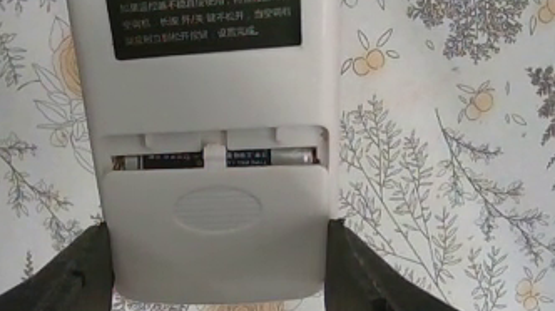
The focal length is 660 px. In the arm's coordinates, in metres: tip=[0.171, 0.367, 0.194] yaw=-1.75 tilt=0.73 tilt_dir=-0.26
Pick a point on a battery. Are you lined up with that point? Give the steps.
Battery: pixel (239, 158)
Where the gripper would land if lowered vertically: (221, 240)
Gap right in the image ≈ 0.004 m
Gap up in the image ≈ 0.020 m
Image right, in the arm's axes = (cos(yaw), sin(yaw)) = (cos(-1.75), sin(-1.75)) = (-0.178, -0.984)
Image up, in the arm's axes = (-sin(yaw), cos(yaw)) = (0.984, -0.178)
Move = gap right * image right + gap up * image up = 0.004 * (-0.178, -0.984) + 0.020 * (0.984, -0.178) = (0.019, -0.007) m
New position = tip + move = (0.171, 0.367) + (0.019, -0.007) = (0.190, 0.360) m
Distance to move = sqrt(0.019^2 + (-0.007)^2) = 0.02025 m
Lined up (within 0.02 m)? 0.02025 >= 0.02, so no
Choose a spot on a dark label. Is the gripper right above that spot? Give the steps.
Dark label: pixel (244, 5)
Where the gripper would land if lowered vertically: (221, 240)
Gap right in the image ≈ 0.003 m
Gap up in the image ≈ 0.050 m
Image right, in the arm's axes = (cos(yaw), sin(yaw)) = (cos(-1.75), sin(-1.75)) = (-0.178, -0.984)
Image up, in the arm's axes = (-sin(yaw), cos(yaw)) = (0.984, -0.178)
Move = gap right * image right + gap up * image up = 0.003 * (-0.178, -0.984) + 0.050 * (0.984, -0.178) = (0.049, -0.012) m
New position = tip + move = (0.171, 0.367) + (0.049, -0.012) = (0.220, 0.355) m
Distance to move = sqrt(0.049^2 + (-0.012)^2) = 0.050 m
Lined up (within 0.02 m)? 0.050 >= 0.02, so no
